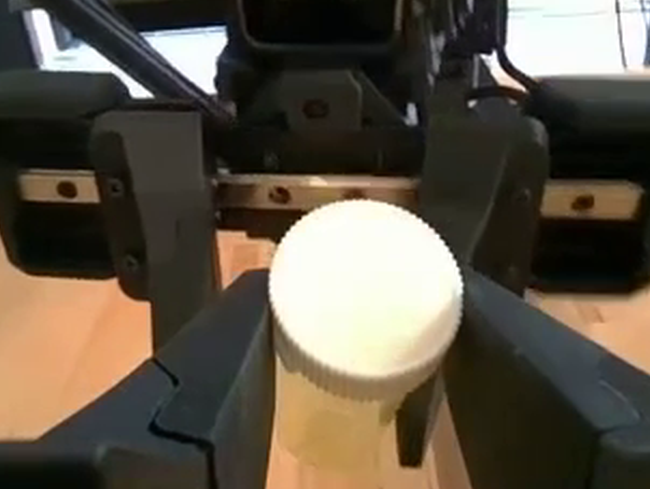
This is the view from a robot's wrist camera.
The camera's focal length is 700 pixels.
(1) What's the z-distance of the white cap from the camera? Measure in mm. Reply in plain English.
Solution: It's roughly 94 millimeters from the lens.
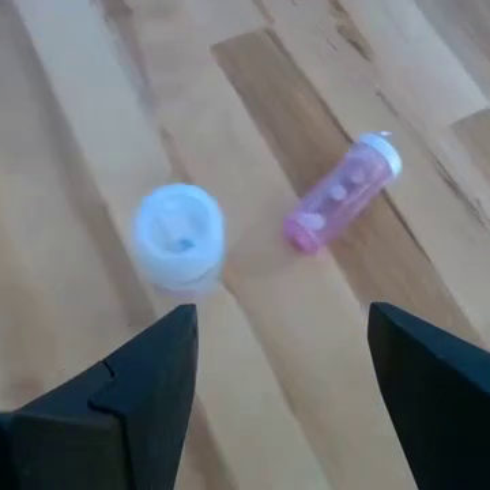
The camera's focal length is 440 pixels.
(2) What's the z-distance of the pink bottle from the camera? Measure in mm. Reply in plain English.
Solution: It's roughly 205 millimeters from the lens.
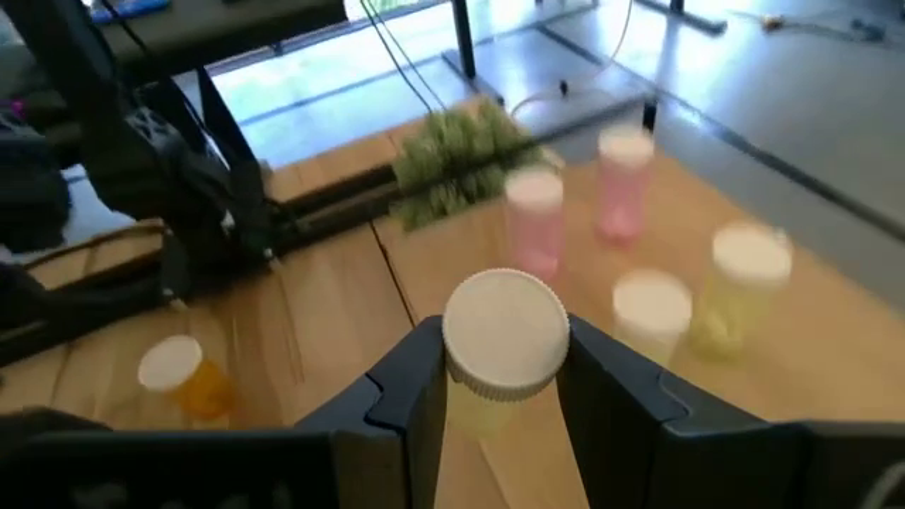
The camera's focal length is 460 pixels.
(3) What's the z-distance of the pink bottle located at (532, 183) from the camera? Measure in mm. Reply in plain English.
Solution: It's roughly 214 millimeters from the lens.
